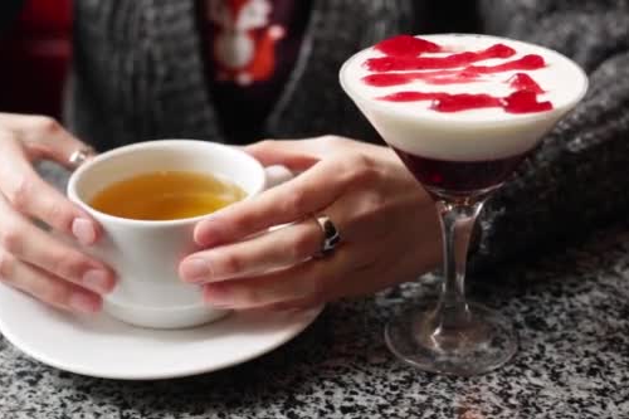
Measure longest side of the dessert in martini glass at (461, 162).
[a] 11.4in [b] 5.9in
[b]

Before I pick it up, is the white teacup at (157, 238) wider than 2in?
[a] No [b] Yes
[b]

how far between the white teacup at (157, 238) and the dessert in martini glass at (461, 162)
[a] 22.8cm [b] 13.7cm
[b]

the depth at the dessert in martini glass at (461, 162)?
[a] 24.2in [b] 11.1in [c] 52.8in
[a]

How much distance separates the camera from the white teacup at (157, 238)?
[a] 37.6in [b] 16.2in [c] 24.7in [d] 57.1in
[c]

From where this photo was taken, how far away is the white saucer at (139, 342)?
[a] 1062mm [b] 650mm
[b]

